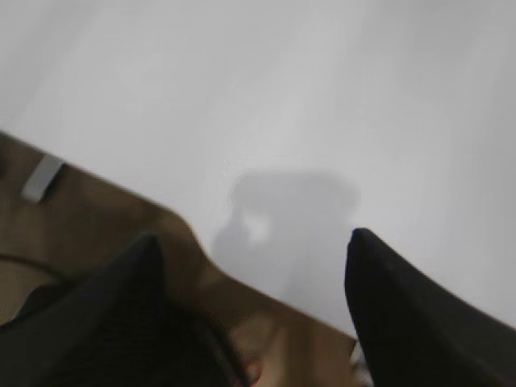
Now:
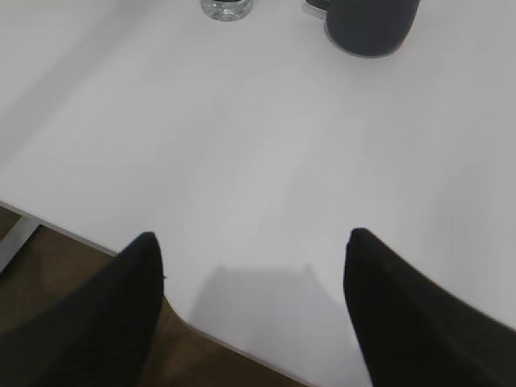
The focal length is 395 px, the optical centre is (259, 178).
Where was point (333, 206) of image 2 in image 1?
[397, 162]
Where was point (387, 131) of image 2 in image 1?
[471, 62]
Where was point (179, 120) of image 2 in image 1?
[219, 56]
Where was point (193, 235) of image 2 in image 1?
[240, 195]
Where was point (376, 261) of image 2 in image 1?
on the gripper
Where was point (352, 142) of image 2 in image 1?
[426, 78]
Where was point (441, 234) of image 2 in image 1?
out of view
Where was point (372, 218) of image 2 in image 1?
[443, 175]
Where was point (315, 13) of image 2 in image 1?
out of view
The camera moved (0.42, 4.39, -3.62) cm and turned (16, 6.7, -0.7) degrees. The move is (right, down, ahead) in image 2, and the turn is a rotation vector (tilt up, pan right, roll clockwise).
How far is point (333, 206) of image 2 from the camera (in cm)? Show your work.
In image 1: (397, 162)
Lens distortion: small
Without the rotation = (397, 162) rotated by (-16, -6.7, 0.7) degrees = (349, 274)
Disparity in y = 274 - 206 = 68 px
Pixels from centre = 274 - 178 = 96 px
Depth = (focal length · move down - pixels from centre · move ahead) / disparity = (395 · 4.39 - 96 · (-3.62)) / 68 = (1734.05 - (-347.52)) / 68 = 2081.57 / 68 = 30.6 cm
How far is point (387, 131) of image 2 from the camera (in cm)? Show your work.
In image 1: (471, 62)
Lens distortion: small
Without the rotation = (471, 62) rotated by (-16, -6.7, 0.7) degrees = (408, 181)
Disparity in y = 181 - 131 = 50 px
Pixels from centre = 181 - 178 = 3 px
Depth = (focal length · move down - pixels from centre · move ahead) / disparity = (395 · 4.39 - 3 · (-3.62)) / 50 = (1734.05 - (-10.86)) / 50 = 1744.91 / 50 = 34.9 cm
